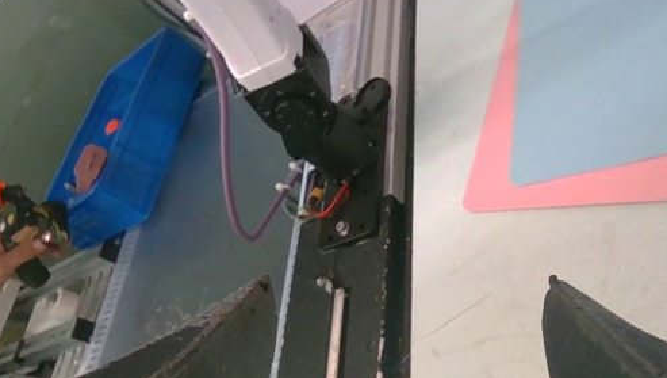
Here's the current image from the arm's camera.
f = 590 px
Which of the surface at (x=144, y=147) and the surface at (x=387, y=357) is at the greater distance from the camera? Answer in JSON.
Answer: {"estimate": "surface at (x=144, y=147)"}
